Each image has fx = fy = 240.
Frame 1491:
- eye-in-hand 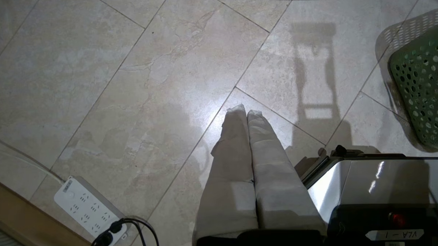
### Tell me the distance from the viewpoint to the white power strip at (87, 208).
about 68.6 centimetres

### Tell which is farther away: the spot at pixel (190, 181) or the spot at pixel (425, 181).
the spot at pixel (190, 181)

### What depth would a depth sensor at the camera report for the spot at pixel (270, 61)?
about 73.2 centimetres

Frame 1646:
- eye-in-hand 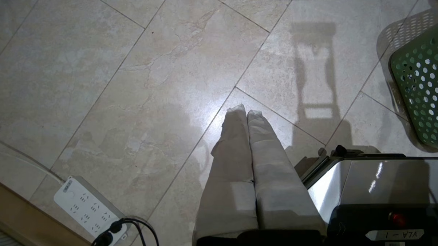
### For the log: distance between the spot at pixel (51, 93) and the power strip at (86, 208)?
about 36.4 centimetres

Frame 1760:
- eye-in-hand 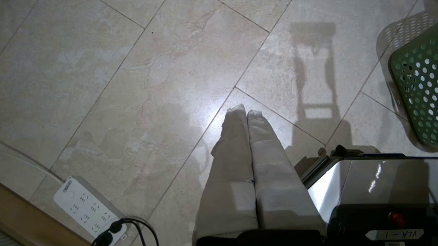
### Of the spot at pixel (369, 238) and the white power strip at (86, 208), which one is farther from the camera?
the white power strip at (86, 208)

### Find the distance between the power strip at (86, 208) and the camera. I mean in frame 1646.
about 68.6 centimetres

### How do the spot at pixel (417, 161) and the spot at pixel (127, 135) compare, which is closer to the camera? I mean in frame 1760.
the spot at pixel (417, 161)

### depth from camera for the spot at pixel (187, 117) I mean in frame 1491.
about 72.3 centimetres

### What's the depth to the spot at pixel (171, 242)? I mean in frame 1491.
about 70.1 centimetres

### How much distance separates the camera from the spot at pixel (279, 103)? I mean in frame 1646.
about 72.3 centimetres

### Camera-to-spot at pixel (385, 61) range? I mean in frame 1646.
about 72.6 centimetres

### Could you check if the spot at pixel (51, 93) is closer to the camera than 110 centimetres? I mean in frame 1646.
yes

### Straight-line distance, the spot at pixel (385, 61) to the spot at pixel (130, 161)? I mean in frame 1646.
about 84.6 centimetres

